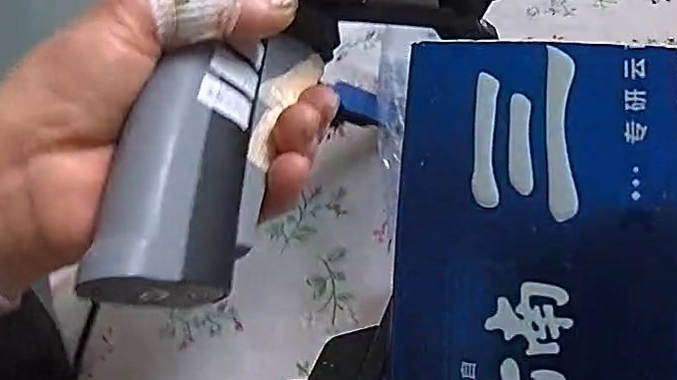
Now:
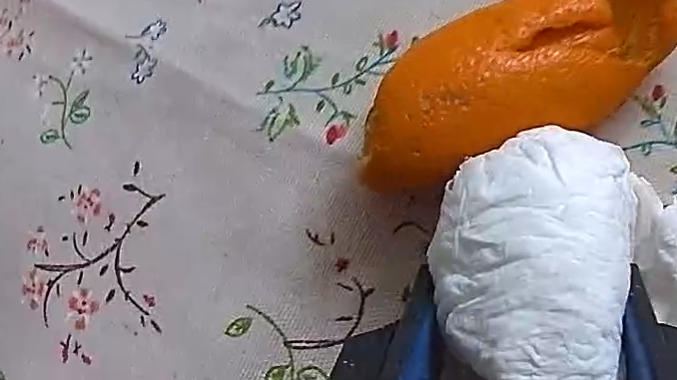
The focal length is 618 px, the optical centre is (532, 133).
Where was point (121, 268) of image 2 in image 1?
hidden
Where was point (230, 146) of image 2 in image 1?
hidden
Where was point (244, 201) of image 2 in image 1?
hidden
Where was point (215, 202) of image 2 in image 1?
hidden
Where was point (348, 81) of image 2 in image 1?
hidden
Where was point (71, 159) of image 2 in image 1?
hidden
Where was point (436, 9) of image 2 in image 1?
hidden
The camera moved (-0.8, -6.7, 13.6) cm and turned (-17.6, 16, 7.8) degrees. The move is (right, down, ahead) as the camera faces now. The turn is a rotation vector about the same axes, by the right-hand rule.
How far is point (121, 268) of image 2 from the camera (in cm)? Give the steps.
Same point in image 1: hidden, so can't triangulate
Depth by eye ≈ 13.1 cm
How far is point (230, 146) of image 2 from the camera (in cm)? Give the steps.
Same point in image 1: hidden, so can't triangulate
Depth by eye ≈ 14.5 cm
